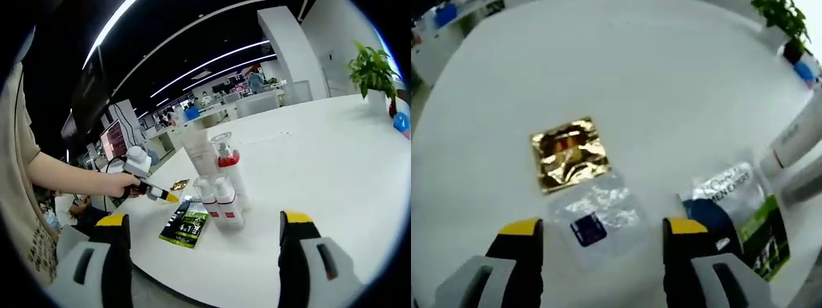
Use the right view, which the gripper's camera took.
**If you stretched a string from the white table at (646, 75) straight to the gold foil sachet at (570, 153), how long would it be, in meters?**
Around 0.143 m, point to point.

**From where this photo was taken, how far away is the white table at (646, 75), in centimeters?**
Depth: 20.9 cm.

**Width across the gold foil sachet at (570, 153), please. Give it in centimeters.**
Somewhere near 6.3 cm.

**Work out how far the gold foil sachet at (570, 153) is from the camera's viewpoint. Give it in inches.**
The camera is 6.1 in from the gold foil sachet at (570, 153).

